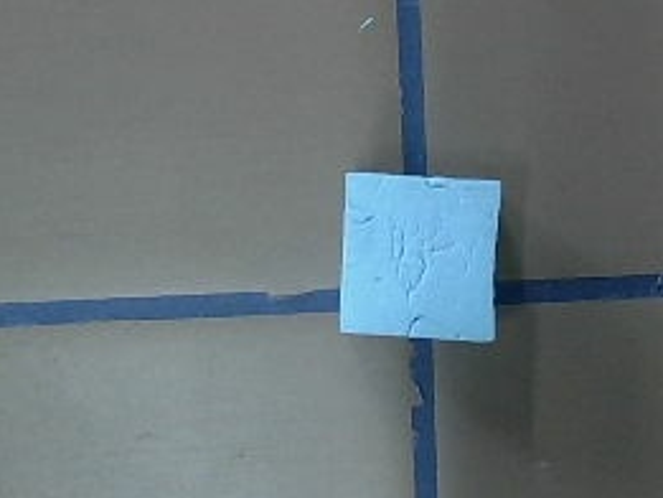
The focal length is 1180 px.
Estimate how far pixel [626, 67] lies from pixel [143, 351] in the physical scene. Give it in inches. approx. 9.2 inches
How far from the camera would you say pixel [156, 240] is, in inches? approx. 19.7 inches
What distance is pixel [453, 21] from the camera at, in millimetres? approx. 493 millimetres
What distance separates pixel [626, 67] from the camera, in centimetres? approx. 49.0 centimetres
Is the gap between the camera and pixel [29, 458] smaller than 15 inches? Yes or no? no
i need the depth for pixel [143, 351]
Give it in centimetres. approx. 50.2 centimetres
